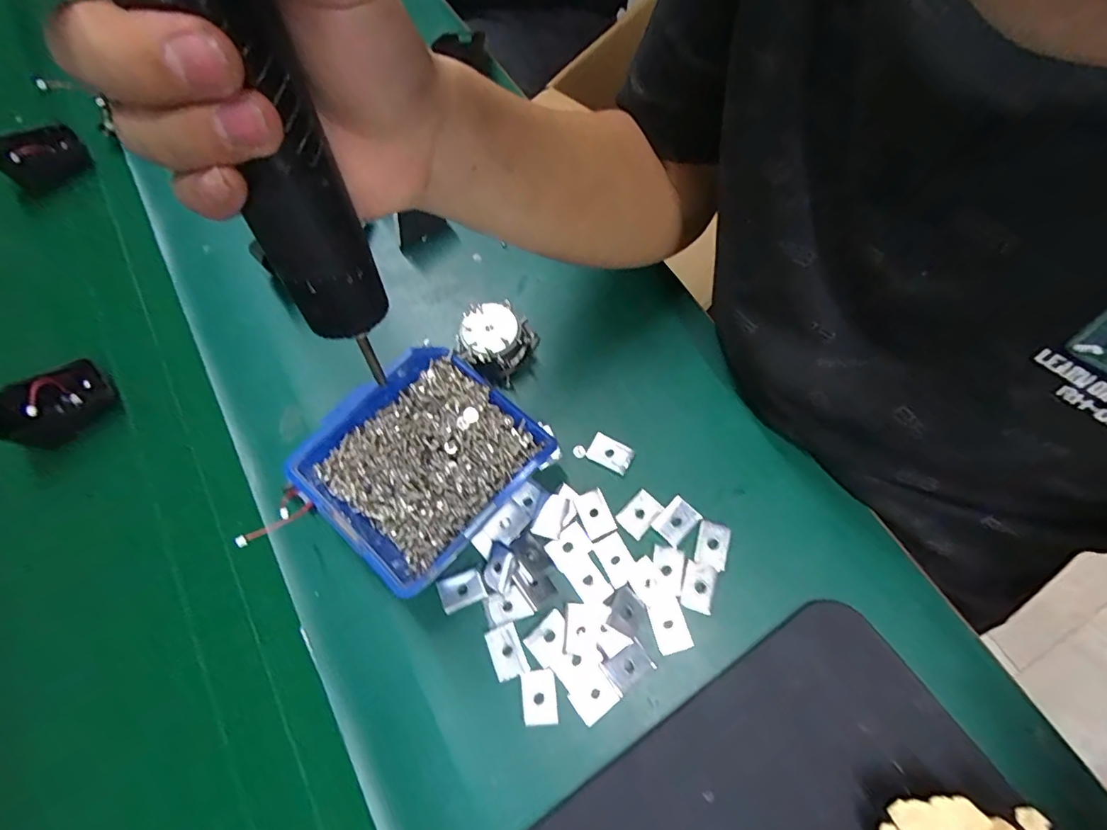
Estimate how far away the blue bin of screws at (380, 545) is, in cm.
32.5
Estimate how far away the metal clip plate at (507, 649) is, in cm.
30.9
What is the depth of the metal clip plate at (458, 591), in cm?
32.3
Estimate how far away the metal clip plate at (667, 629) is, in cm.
30.8
